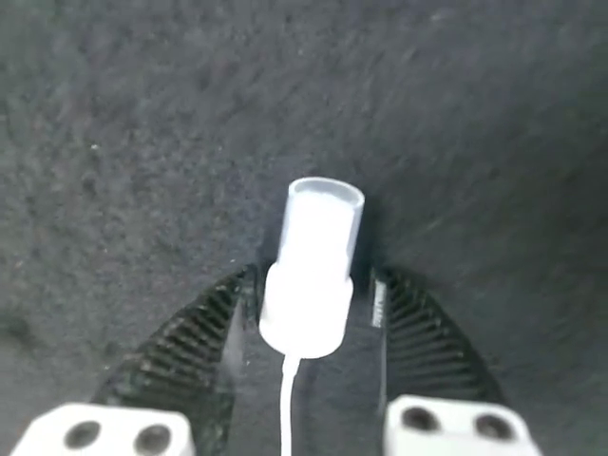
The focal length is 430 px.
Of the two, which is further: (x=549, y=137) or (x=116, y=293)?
(x=116, y=293)

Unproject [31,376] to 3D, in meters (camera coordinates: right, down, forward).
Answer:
(-0.097, 0.056, 0.158)

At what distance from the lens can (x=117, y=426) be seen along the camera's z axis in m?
0.075

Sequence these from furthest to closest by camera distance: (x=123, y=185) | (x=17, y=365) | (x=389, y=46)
(x=17, y=365) → (x=123, y=185) → (x=389, y=46)

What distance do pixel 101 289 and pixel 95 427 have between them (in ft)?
0.208

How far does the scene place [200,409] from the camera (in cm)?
8.5

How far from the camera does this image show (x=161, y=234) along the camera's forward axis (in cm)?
12.2

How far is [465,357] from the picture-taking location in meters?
0.093

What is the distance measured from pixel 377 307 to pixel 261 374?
58 mm

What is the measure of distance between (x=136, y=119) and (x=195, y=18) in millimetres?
29

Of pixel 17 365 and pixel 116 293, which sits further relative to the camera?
pixel 17 365

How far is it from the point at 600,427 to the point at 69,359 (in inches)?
7.11

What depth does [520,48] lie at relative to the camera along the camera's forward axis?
0.294ft

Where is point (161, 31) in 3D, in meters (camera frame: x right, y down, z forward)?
(-0.030, -0.042, 0.096)

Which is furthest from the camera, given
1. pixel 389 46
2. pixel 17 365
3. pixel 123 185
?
pixel 17 365

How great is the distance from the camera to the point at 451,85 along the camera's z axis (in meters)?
0.095

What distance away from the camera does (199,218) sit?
0.119m

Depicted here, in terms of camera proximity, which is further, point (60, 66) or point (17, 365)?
point (17, 365)

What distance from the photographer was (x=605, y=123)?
9.5 cm

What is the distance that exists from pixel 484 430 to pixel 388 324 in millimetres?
32

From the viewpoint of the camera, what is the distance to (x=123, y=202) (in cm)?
11.7

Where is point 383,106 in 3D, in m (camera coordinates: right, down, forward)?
(0.019, -0.026, 0.099)
